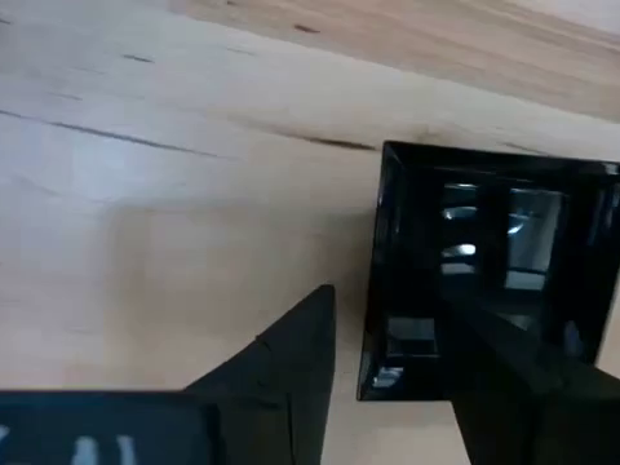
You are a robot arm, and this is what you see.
The small square black plate at 501,225, relative to the gripper: left side or right side?
Options: right | left
=> right
Gripper frame: the small square black plate at 501,225's up/down offset from the tool axis?
Options: 23mm down | 23mm up
=> 23mm up
what depth is the small square black plate at 501,225 at
Options: 103mm | 24mm | 50mm
=> 103mm
